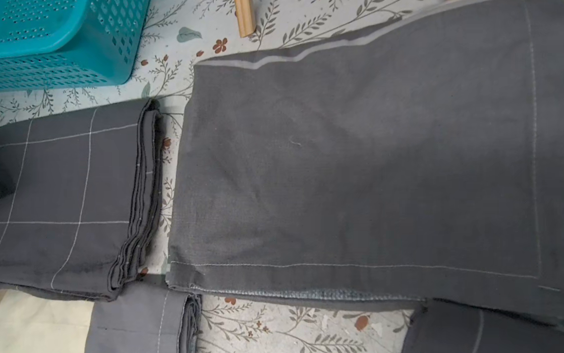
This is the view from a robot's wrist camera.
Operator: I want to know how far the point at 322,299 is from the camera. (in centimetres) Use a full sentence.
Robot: From where the picture was taken, the point at 322,299 is about 23.3 cm away.
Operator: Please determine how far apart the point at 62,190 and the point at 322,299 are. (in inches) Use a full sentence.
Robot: The estimated distance from the point at 322,299 to the point at 62,190 is 11.5 in.
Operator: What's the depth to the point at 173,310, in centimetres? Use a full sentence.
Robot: The point at 173,310 sits 25.8 cm from the camera.
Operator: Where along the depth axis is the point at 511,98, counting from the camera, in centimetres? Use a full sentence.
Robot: The point at 511,98 has a depth from the camera of 24.5 cm.
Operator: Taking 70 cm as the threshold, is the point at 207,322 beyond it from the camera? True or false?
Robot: false
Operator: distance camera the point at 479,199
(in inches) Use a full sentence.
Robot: The point at 479,199 has a depth from the camera of 9.5 in.
